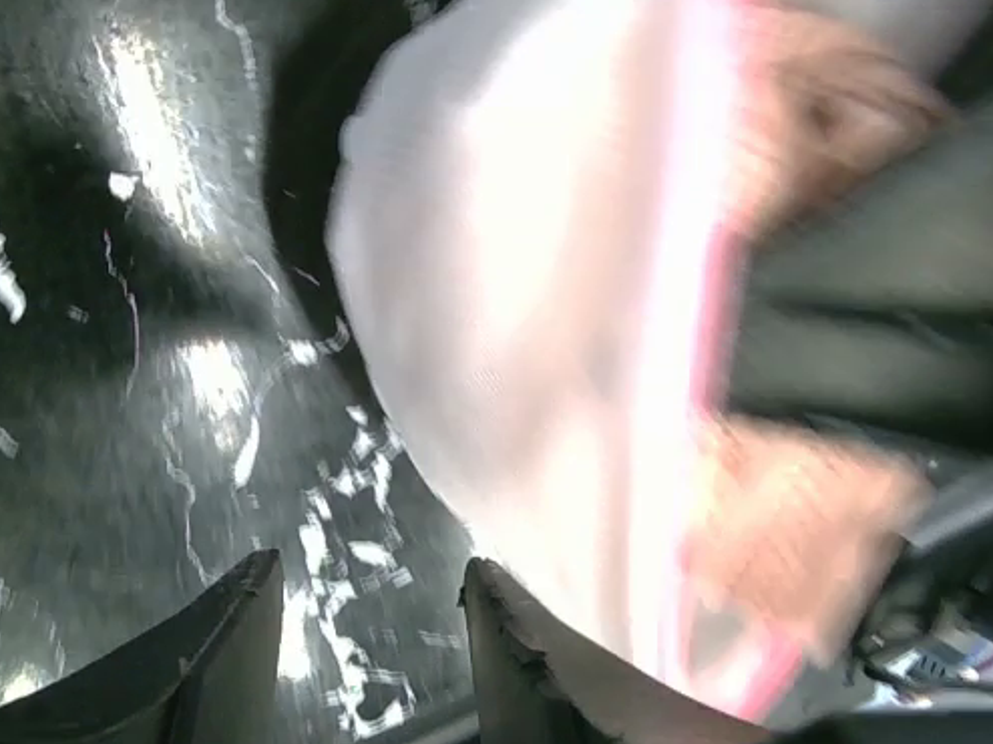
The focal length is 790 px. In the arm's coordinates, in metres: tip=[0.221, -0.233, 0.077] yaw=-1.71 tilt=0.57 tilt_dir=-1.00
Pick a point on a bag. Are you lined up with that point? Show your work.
Bag: pixel (545, 300)
Going straight down, the gripper lands at: (261, 423)
Offset right in the picture ≈ 0.040 m
Offset up in the picture ≈ 0.044 m
Picture right, in the arm's axes = (cos(yaw), sin(yaw)) = (cos(-1.71), sin(-1.71)) = (-0.139, -0.990)
Picture up, in the arm's axes = (-sin(yaw), cos(yaw)) = (0.990, -0.139)
Move = offset right · picture right + offset up · picture up = 0.040 · (-0.139, -0.990) + 0.044 · (0.990, -0.139) = (0.038, -0.046) m
Goal = tip + move = (0.221, -0.233) + (0.038, -0.046) = (0.259, -0.279) m
Length of the move = √(0.038² + (-0.046)²) = 0.060 m
Lined up (within 0.02 m)? 0.060 ≥ 0.02, so no
